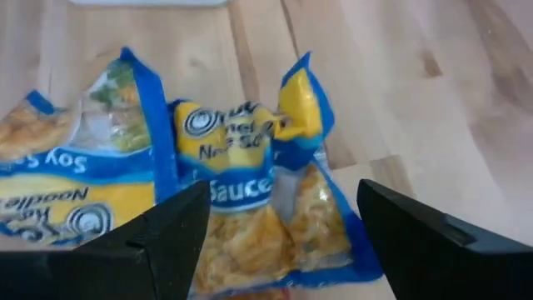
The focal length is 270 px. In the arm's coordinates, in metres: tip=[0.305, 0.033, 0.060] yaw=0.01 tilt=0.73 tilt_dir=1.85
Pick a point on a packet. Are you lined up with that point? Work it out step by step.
Packet: pixel (249, 200)
Spot straight below the gripper: (293, 198)
Gap right in the image ≈ -0.018 m
Gap up in the image ≈ -0.001 m
Image right, in the arm's axes = (cos(yaw), sin(yaw)) = (cos(0.01), sin(0.01)) = (1.000, 0.010)
Image up, in the arm's axes = (-sin(yaw), cos(yaw)) = (-0.010, 1.000)
Move = gap right × image right + gap up × image up = -0.018 × (1.000, 0.010) + (-0.001) × (-0.010, 1.000) = (-0.018, -0.001) m
Target = tip + move = (0.305, 0.033) + (-0.018, -0.001) = (0.287, 0.032) m
Length of the move = √((-0.018)² + (-0.001)²) = 0.018 m
Lined up (within 0.02 m)? 0.018 < 0.02, so yes
